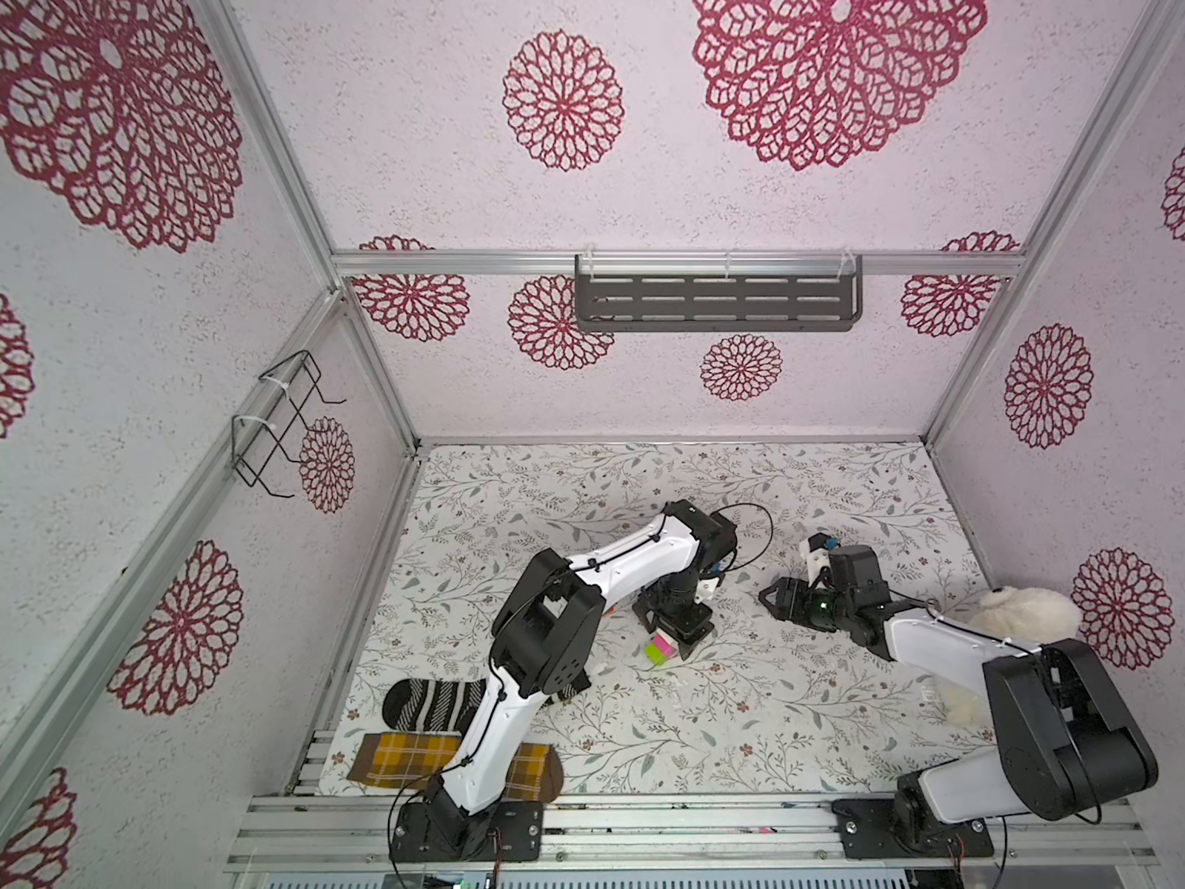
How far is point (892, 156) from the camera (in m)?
0.837
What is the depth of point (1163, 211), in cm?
72.2
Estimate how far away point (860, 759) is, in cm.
82.2
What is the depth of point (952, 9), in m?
0.708
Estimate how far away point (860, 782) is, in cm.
79.8
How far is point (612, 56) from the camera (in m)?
0.742
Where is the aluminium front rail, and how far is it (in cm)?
(339, 834), 76.8 cm
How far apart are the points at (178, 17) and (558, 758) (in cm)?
106.5
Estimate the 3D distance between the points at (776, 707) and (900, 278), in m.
0.776
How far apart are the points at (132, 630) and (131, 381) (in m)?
0.268
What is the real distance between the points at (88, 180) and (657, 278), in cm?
71.7
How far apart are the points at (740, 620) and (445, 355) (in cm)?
77.0
